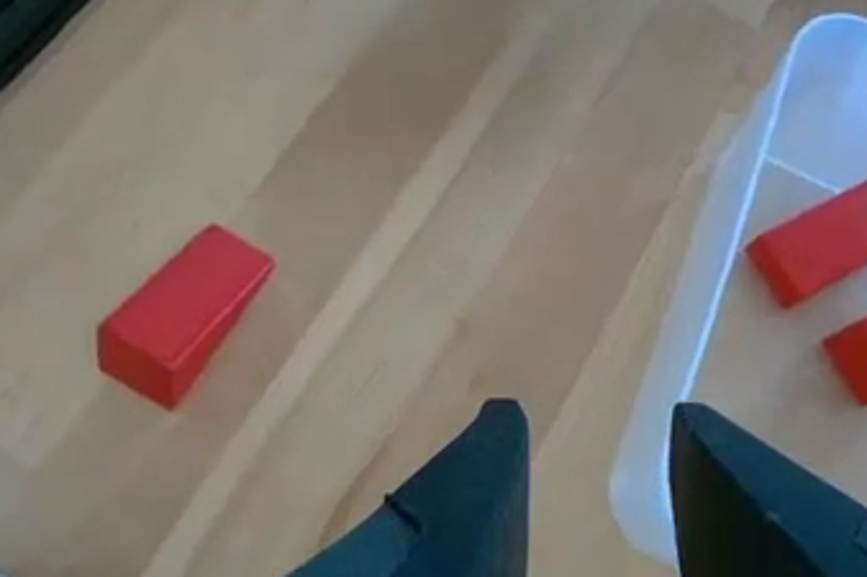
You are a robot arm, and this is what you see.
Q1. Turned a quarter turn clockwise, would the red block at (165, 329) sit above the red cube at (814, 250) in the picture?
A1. Yes

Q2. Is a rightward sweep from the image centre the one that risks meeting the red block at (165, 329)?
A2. No

